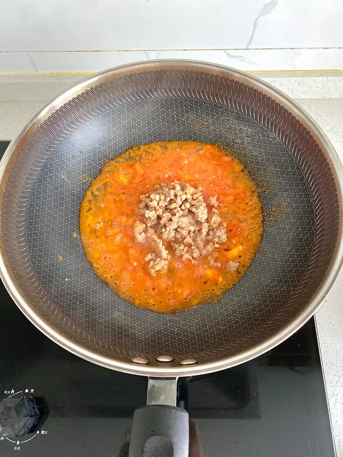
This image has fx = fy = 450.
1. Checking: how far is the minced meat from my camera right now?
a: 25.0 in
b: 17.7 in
b
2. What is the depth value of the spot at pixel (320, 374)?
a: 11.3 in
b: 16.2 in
b
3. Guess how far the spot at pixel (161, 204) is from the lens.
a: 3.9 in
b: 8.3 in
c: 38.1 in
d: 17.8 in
d
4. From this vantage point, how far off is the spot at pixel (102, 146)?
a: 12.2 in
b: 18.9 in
b
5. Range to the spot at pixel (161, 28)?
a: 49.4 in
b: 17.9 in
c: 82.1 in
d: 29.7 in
b
